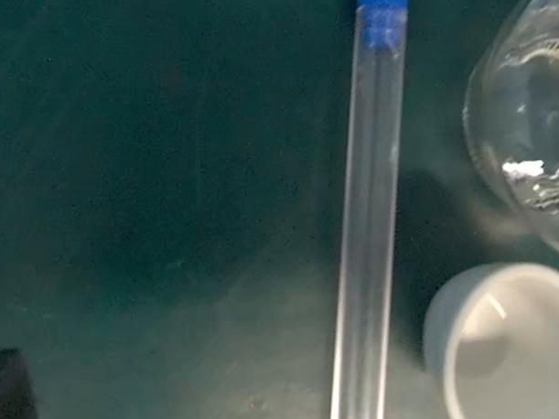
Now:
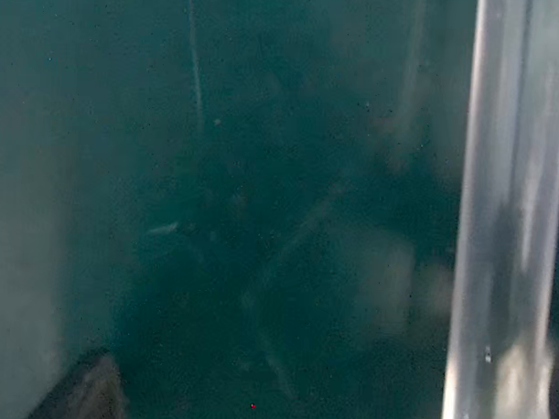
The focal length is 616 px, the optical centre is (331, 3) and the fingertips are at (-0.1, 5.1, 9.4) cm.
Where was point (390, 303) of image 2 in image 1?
[308, 293]
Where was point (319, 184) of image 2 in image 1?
[266, 233]
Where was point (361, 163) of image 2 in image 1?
[289, 222]
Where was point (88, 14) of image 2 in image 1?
[142, 140]
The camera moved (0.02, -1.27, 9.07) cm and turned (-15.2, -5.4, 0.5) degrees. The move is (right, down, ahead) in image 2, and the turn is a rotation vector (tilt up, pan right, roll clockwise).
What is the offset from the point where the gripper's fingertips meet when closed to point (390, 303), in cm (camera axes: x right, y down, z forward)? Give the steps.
Match in image 1: (308, 293)
Lens distortion: small
Corrected for the turn = (308, 293) rotated by (15.2, 5.4, -0.5) degrees = (368, 112)
Disparity in y = 112 − 303 = -191 px
Pixels from centre = 112 − 3 = 109 px
Depth = (focal length × move down − pixels from centre × move ahead) / disparity = (616 × (-1.27) − 109 × 9.07) / (-191) = (-782.32 − 988.63) / (-191) = -1770.95 / (-191) = 9.3 cm
Right of the camera ≈ 0.9 cm
Down from the camera ≈ 4.2 cm
From the fingertips = (right, down, depth) − fingertips = (0.9, 4.2, 9.3) − (-0.1, 5.1, 9.4) = (1.0, -0.9, -0.1) cm
Between the fingers? yes
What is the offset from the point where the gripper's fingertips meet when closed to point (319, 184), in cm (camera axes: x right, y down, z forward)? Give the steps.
Match in image 1: (266, 233)
Lens distortion: small, but non-square pixels can throw off triangulation
Depth ≈ 9.7 cm
Right of the camera ≈ -0.2 cm
Down from the camera ≈ 2.7 cm
From the fingertips = (right, down, depth) − fingertips = (-0.2, 2.7, 9.7) − (-0.1, 5.1, 9.4) = (-0.1, -2.4, 0.3) cm
Between the fingers? no
